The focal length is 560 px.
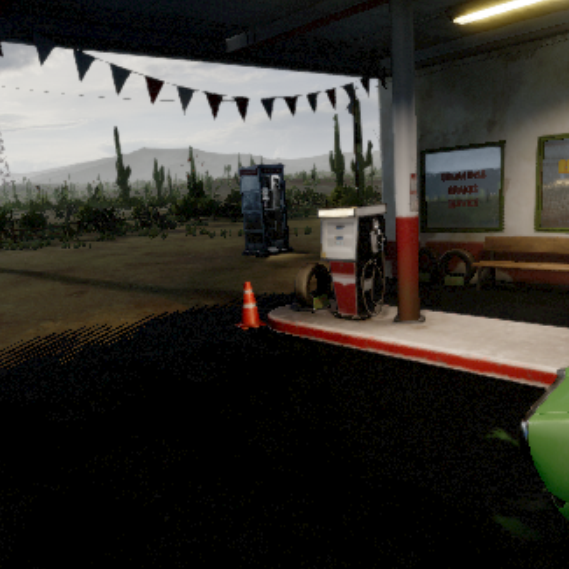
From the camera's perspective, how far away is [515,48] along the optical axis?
954cm

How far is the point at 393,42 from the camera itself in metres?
6.88

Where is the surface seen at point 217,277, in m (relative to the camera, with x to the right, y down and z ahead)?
(-1.65, -0.12, 13.94)

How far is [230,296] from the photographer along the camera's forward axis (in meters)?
11.3

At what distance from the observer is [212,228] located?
31136 millimetres

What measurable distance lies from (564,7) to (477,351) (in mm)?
5877

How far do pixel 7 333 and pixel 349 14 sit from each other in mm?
7323

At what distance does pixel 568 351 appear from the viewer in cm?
573

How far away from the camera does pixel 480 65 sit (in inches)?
395

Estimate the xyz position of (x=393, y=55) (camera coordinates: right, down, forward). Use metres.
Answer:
(1.29, -2.69, 6.91)

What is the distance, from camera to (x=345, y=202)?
1603 inches

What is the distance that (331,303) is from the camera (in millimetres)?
8937

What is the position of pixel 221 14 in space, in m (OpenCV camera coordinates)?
(-0.83, -3.50, 7.68)

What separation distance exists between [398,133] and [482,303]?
343 cm

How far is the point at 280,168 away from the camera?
1743 centimetres
